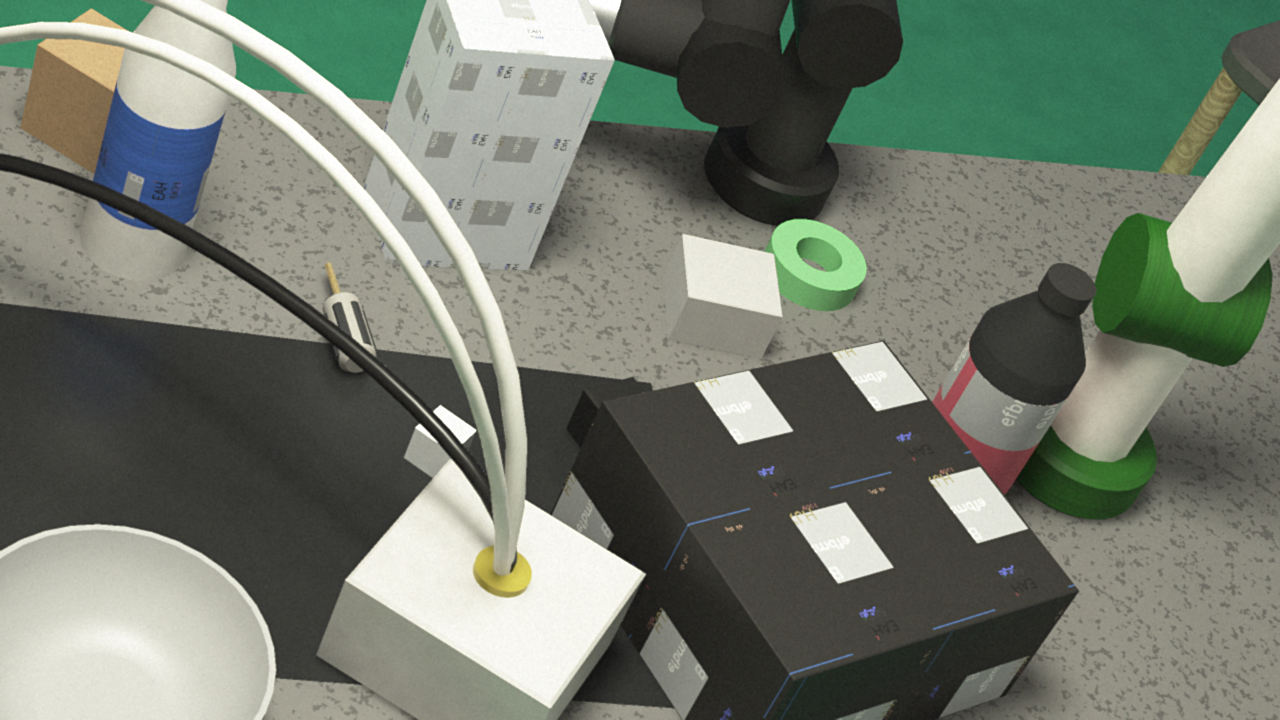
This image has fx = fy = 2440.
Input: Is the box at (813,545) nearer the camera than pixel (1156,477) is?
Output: Yes.
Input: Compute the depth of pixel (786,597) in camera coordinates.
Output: 1.24 metres.
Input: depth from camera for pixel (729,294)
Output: 1.48 metres.
